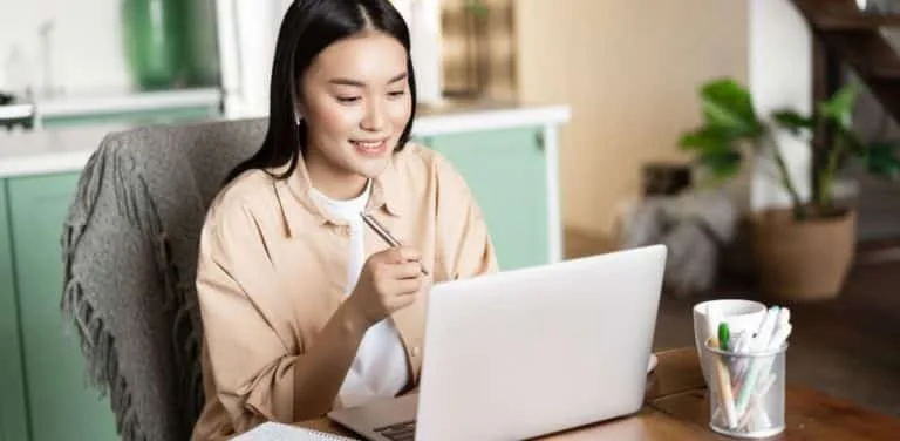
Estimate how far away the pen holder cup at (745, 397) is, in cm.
199.5
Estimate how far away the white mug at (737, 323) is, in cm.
206.7
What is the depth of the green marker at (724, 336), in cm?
199.9
